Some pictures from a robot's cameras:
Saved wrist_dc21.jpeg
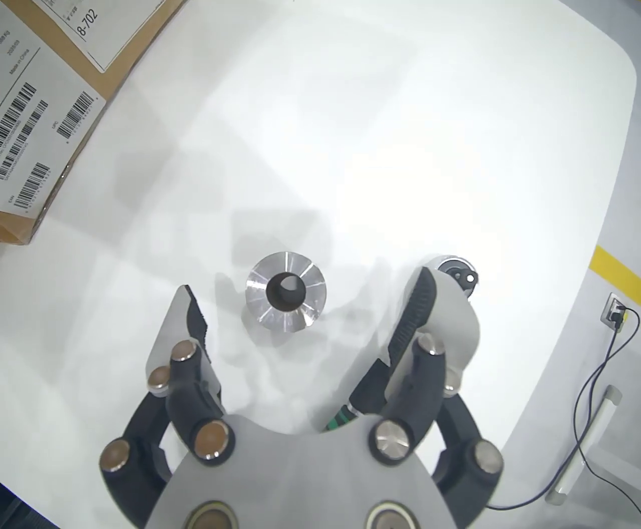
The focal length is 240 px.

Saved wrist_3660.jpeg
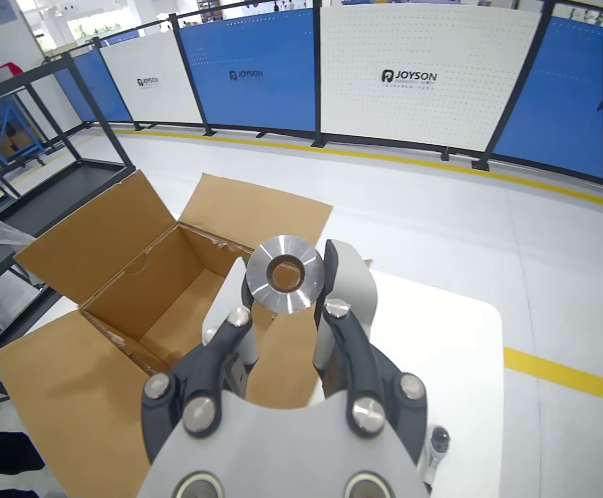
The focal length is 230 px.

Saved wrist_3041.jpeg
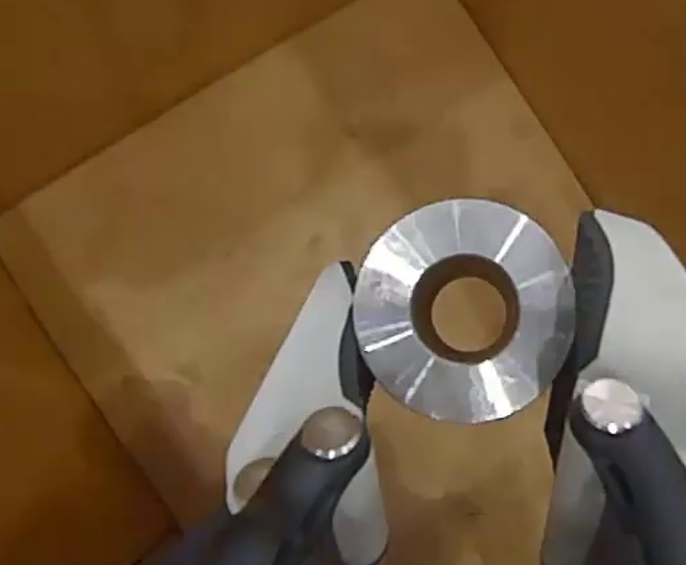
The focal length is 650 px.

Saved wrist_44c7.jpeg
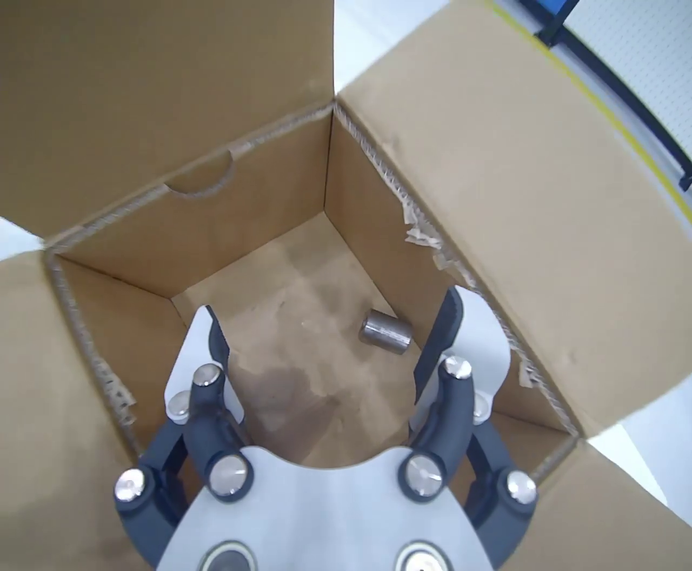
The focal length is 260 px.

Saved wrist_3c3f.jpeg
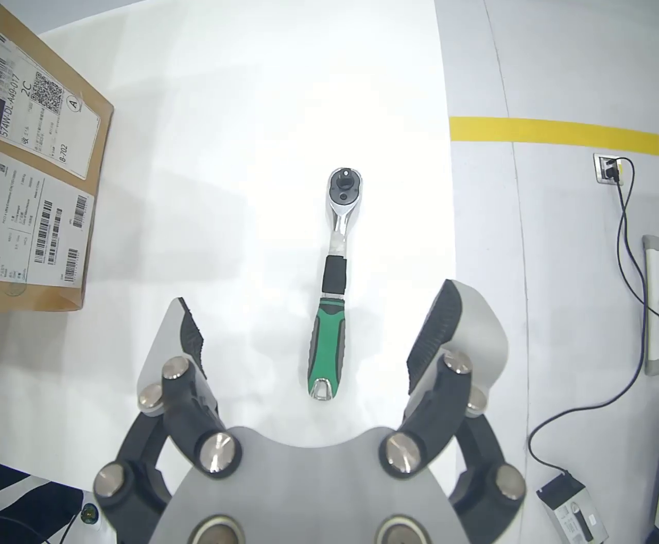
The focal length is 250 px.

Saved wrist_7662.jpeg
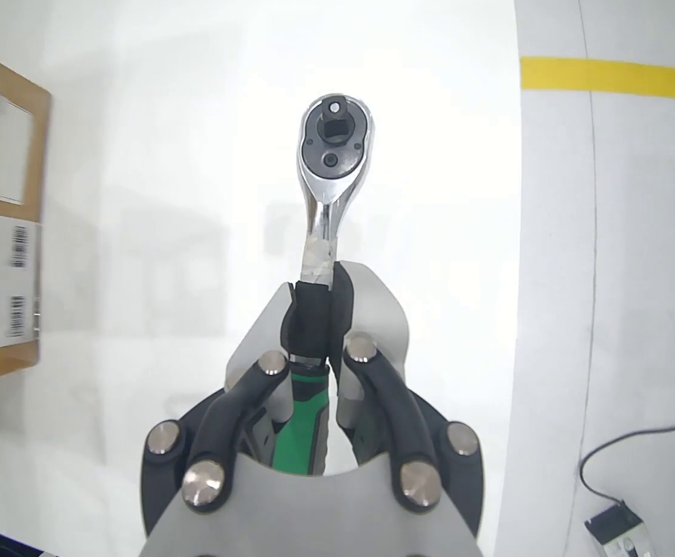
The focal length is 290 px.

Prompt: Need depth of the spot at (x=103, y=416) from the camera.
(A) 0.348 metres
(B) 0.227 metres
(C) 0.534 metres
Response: B

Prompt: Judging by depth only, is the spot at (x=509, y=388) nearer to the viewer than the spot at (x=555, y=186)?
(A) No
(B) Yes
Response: B

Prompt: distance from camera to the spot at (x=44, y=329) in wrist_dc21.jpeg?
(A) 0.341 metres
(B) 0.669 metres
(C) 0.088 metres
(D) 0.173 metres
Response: D

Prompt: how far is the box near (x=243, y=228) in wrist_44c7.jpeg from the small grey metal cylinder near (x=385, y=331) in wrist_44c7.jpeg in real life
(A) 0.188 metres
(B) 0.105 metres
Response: A

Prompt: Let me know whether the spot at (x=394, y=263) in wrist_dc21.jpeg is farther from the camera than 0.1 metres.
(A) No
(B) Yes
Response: B

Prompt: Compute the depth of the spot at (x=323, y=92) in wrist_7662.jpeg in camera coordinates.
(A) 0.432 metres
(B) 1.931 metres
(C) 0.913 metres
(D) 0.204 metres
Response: D

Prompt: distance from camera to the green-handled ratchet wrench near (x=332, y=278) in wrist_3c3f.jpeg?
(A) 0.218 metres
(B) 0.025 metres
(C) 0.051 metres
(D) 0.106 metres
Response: A

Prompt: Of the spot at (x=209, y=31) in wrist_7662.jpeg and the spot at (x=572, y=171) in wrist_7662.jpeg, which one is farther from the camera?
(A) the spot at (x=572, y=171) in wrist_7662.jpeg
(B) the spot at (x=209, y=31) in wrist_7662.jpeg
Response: A

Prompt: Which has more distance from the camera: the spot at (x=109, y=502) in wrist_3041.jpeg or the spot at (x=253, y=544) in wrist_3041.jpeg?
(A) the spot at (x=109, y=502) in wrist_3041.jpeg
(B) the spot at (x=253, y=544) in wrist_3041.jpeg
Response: A

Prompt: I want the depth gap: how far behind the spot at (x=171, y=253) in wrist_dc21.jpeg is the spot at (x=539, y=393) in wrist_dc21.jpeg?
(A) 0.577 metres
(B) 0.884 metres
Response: A

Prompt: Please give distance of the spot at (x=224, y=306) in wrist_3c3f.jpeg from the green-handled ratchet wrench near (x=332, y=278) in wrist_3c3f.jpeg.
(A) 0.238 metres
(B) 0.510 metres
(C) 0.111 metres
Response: C

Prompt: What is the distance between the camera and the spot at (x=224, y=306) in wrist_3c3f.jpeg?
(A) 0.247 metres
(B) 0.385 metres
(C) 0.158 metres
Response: A

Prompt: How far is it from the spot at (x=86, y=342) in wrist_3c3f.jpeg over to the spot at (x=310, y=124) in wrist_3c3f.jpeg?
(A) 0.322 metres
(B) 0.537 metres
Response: A

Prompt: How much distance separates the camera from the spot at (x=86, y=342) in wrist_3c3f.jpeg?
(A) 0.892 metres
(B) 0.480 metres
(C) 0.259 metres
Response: C

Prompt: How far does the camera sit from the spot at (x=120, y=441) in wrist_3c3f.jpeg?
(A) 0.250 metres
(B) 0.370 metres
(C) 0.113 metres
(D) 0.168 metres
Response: A

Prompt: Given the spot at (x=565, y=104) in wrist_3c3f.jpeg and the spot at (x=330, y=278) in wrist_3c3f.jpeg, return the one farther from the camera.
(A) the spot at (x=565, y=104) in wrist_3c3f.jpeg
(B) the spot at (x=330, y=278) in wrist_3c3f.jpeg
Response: A

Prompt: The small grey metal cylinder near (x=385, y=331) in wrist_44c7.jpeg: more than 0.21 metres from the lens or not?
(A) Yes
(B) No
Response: A

